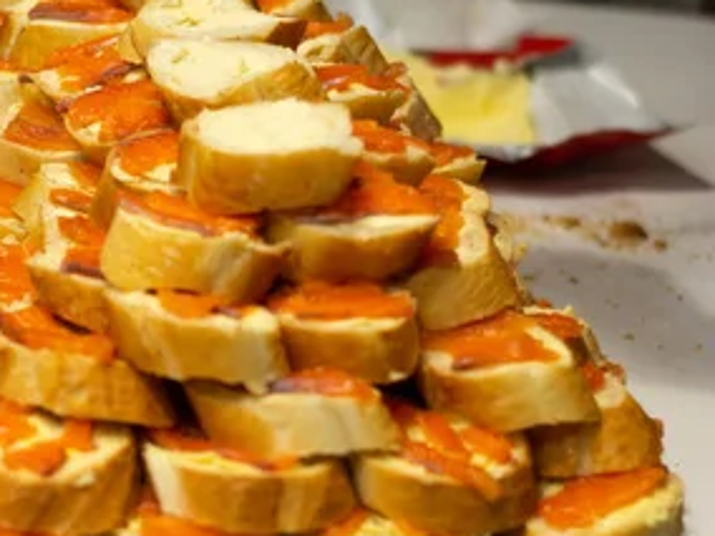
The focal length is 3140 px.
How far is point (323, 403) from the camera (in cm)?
112.4
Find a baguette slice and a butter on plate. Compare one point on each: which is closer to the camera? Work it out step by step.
Baguette slice: pixel (295, 416), depth: about 112.6 cm
Butter on plate: pixel (477, 101), depth: about 159.3 cm
Comparison: 112.6 < 159.3
Closer: baguette slice
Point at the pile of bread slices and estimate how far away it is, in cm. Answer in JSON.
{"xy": [202, 310], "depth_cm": 112.5}
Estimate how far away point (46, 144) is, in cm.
127.6
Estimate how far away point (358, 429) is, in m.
1.13
